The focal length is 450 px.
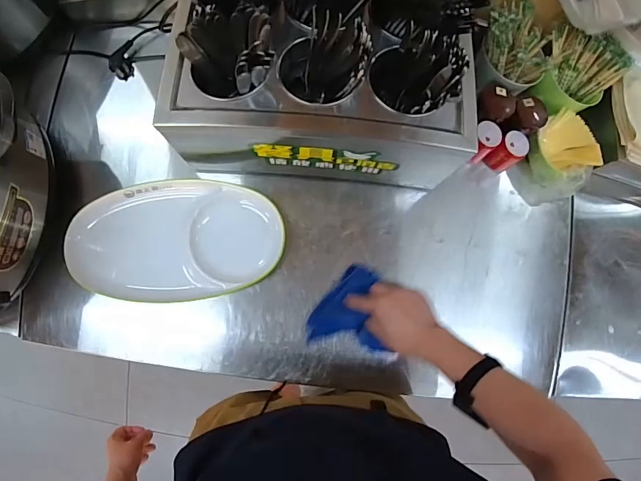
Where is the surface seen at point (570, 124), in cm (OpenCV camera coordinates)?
(44.1, -21.7, 69.2)

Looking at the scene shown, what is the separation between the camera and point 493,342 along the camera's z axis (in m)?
0.72

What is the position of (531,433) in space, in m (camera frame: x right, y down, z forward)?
(0.223, 0.191, 0.398)

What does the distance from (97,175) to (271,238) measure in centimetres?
40.1

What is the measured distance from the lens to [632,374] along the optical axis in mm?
1893

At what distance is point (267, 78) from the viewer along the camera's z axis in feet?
1.72

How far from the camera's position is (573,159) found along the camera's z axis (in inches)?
27.47

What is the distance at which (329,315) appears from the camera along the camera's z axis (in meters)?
0.70

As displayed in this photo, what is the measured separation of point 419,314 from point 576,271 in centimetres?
38.7

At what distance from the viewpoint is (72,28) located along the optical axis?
75.2 cm

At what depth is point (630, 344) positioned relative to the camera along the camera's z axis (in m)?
0.74

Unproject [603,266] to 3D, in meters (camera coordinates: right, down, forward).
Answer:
(0.555, 0.031, 0.752)

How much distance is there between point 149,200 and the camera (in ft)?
2.23

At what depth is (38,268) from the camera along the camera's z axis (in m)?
0.67
